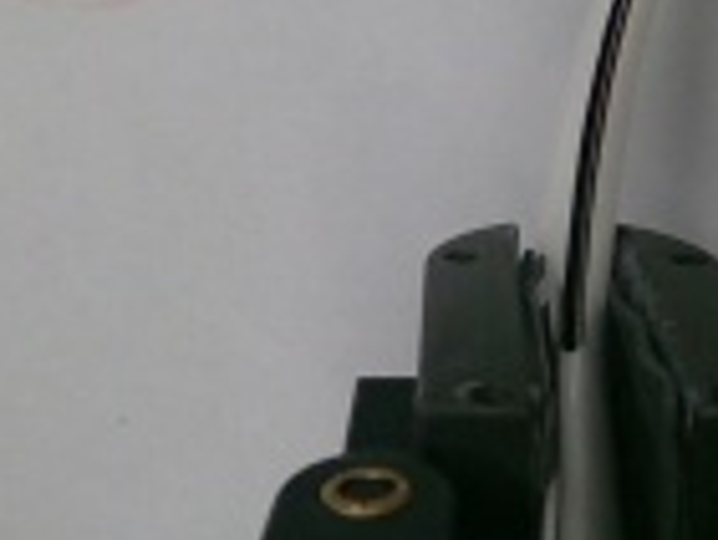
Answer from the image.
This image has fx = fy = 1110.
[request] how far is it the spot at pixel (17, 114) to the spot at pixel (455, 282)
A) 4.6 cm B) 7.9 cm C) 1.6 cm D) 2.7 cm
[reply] B)
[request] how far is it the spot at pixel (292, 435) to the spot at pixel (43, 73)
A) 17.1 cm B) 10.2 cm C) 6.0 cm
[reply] C)
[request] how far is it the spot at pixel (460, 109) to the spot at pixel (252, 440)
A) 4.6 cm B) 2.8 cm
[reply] A)
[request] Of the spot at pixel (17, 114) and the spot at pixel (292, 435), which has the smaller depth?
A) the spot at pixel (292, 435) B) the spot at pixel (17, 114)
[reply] A)
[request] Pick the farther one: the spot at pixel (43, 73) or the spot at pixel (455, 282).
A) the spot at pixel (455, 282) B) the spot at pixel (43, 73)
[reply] B)
